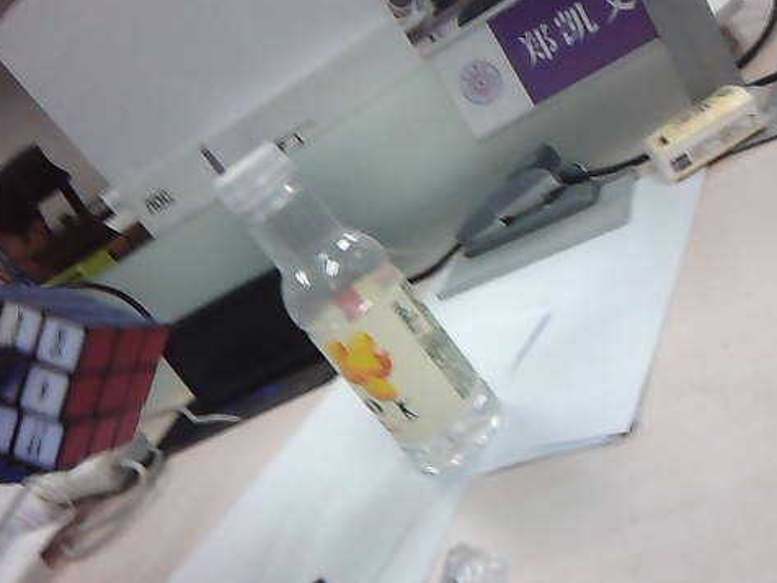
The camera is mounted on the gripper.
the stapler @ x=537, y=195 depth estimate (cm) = 63
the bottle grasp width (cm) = 6
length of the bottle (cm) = 20
